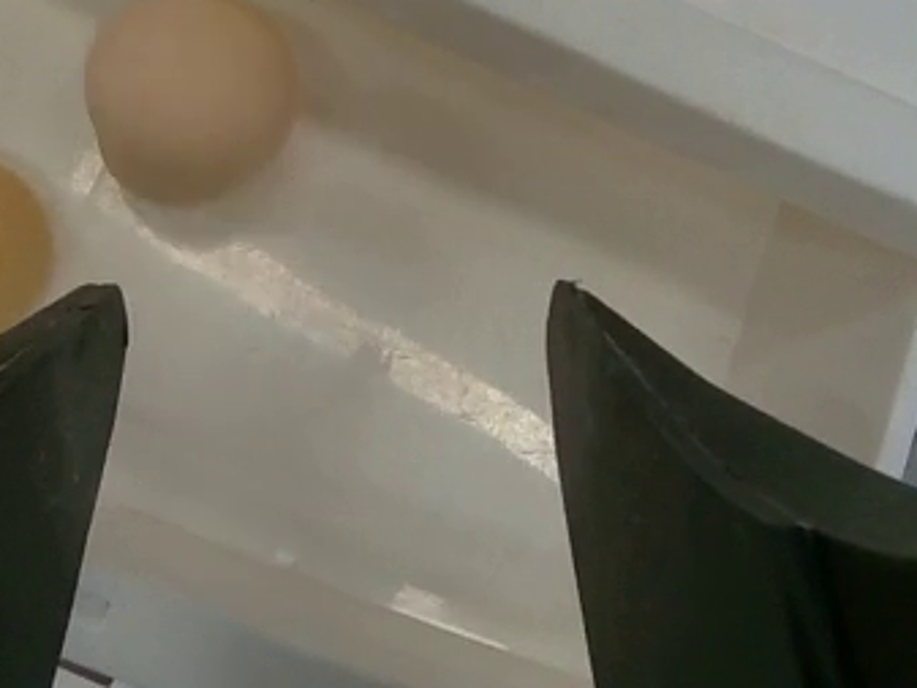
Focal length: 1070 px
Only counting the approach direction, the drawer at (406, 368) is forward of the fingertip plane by 3.8 centimetres.
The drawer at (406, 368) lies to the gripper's right.
